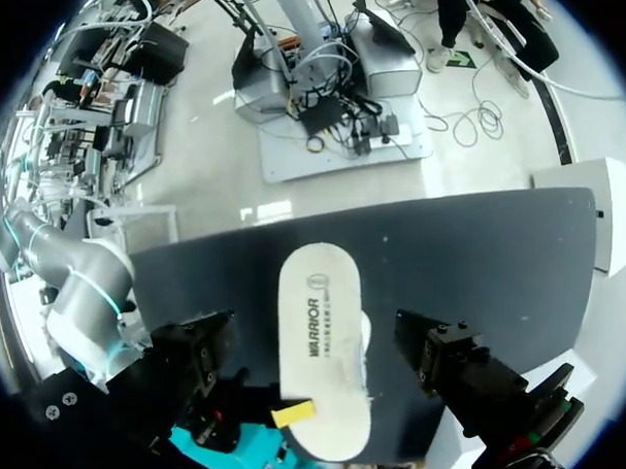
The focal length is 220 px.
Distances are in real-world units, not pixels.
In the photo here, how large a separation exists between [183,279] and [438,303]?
18.39 inches

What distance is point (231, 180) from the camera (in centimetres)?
115.9

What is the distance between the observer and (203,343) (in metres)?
0.066

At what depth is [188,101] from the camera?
1.221 metres

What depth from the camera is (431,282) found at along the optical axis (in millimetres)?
265

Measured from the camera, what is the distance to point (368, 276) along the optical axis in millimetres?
288

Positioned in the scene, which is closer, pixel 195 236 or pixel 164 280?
pixel 164 280

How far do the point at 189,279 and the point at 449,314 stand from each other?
0.467 m

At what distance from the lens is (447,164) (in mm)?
862

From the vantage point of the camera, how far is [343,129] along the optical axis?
0.895 meters

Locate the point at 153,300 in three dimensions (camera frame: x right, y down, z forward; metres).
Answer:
(-0.418, 0.169, 0.440)

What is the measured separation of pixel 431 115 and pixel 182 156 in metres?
1.556

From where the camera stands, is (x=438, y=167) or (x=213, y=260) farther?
(x=438, y=167)

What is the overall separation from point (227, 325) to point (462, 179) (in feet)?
3.658

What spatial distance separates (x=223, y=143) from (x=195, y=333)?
1331 millimetres

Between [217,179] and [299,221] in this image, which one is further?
[217,179]

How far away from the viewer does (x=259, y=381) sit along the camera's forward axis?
14.48 inches

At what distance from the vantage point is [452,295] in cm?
25.8

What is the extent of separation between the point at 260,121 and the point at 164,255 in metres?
0.807

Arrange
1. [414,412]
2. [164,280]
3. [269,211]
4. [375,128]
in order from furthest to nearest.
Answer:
1. [269,211]
2. [375,128]
3. [164,280]
4. [414,412]

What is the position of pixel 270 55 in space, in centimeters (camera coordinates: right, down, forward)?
(-18.5, -78.7, 70.3)

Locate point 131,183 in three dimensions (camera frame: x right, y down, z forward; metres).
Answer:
(-1.722, -0.492, 1.501)

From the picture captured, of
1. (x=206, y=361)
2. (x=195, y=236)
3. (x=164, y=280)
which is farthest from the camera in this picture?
(x=195, y=236)
